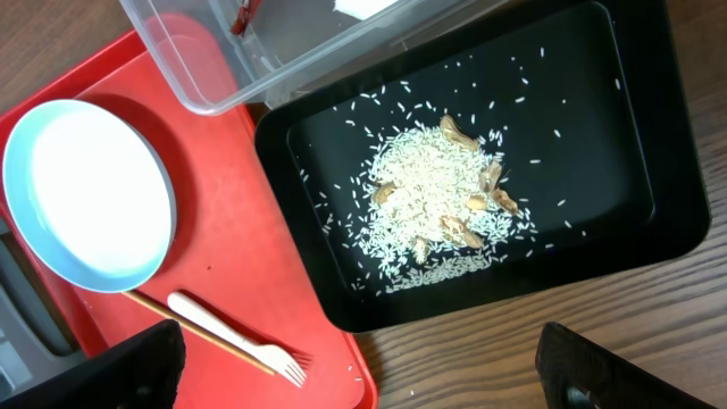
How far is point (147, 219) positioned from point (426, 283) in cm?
26.8

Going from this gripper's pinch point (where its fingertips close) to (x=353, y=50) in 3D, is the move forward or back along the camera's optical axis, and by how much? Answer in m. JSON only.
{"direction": "forward", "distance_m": 0.137}

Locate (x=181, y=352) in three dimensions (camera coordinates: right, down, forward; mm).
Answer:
(-46, 38, 94)

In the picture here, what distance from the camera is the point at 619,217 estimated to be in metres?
0.271

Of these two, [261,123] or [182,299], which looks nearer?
[261,123]

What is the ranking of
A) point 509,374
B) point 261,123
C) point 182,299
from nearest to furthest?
point 261,123 → point 509,374 → point 182,299

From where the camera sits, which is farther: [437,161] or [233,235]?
[233,235]

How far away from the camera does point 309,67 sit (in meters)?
0.207

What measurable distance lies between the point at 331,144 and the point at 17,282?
1.240 ft

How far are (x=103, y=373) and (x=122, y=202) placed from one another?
34.1cm

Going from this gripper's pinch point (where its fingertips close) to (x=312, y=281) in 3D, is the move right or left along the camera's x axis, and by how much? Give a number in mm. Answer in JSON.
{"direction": "left", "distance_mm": 37}

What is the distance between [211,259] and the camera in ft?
1.150

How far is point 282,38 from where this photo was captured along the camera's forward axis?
0.286 meters

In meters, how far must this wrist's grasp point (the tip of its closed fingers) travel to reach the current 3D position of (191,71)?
0.203

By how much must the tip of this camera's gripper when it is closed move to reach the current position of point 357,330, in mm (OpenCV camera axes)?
(-2, 68, 205)

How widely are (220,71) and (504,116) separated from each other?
0.210 meters

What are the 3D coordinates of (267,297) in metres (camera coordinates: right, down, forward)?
(-0.087, 0.088, 0.348)

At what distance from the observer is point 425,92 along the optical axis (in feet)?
0.906

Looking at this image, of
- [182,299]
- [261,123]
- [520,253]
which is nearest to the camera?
[261,123]

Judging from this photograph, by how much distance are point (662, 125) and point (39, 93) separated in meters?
0.499

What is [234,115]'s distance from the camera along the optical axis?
31.2cm

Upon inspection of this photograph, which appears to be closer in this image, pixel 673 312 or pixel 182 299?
pixel 673 312

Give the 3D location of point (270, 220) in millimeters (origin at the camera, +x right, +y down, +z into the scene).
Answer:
(-79, 15, 329)

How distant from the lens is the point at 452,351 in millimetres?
325

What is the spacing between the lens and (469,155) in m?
0.278

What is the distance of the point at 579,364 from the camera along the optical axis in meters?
0.077

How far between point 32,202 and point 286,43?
305 mm
